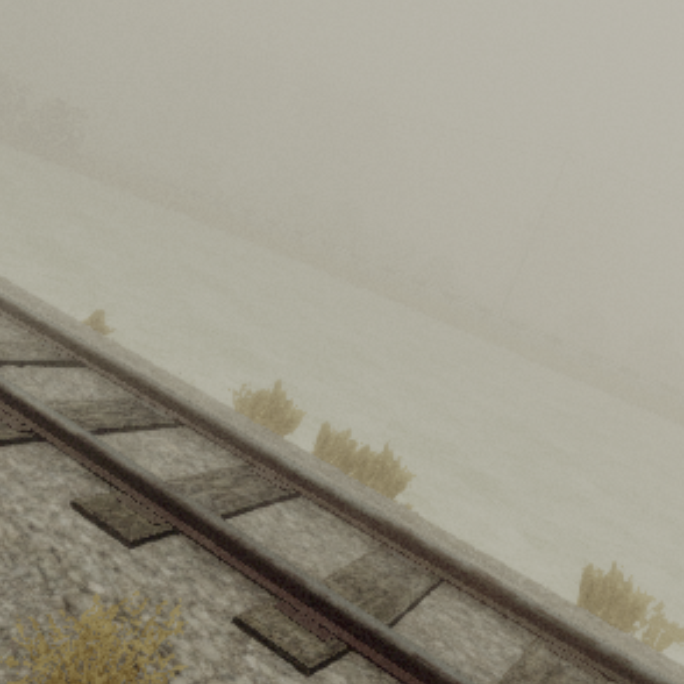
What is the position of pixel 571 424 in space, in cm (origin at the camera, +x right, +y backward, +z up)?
(728, -2294, -260)

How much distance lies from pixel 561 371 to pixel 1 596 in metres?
31.4

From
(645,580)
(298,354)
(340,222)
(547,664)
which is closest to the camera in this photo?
(547,664)

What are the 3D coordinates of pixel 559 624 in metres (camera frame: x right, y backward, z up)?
(1.61, -5.38, -2.07)

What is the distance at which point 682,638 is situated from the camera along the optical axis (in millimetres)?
7114

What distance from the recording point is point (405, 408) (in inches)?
686

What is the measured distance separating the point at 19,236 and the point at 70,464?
53.5ft

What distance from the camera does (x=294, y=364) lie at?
17629mm

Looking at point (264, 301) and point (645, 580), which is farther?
point (264, 301)

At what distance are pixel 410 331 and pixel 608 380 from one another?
10.1 meters

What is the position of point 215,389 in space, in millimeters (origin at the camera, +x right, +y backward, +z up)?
(-2179, -13365, -842)

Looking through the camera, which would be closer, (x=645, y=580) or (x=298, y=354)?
(x=645, y=580)

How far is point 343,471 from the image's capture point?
28.2 ft

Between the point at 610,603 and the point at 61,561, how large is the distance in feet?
16.7

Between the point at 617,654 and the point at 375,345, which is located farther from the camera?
the point at 375,345

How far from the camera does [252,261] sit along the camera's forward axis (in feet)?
108

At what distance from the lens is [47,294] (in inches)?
613

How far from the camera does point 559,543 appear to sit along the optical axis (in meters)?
12.0

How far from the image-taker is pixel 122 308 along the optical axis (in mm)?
16745

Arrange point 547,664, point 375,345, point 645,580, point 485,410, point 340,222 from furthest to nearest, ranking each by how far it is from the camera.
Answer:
point 340,222
point 375,345
point 485,410
point 645,580
point 547,664

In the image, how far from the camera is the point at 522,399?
2430 cm
